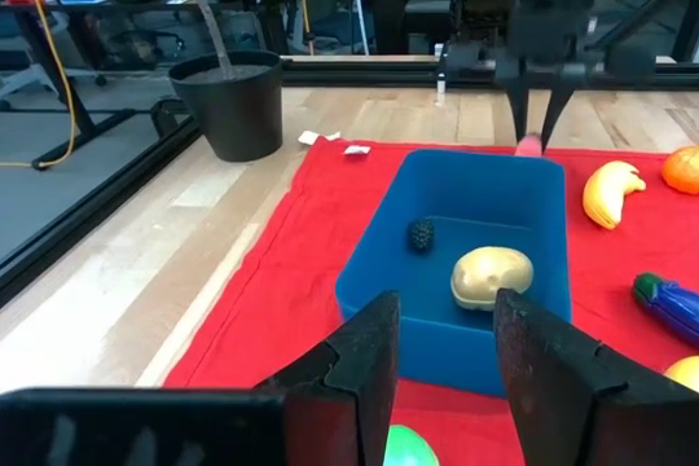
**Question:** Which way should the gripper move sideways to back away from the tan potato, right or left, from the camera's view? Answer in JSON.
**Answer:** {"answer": "left"}

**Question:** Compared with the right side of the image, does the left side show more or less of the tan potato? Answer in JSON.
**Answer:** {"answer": "less"}

